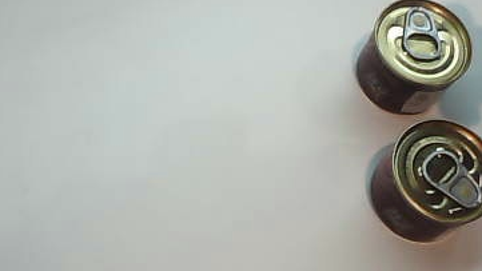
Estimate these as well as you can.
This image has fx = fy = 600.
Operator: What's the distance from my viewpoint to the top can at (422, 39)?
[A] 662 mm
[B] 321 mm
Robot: B
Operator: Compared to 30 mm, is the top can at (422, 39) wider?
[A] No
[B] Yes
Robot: B
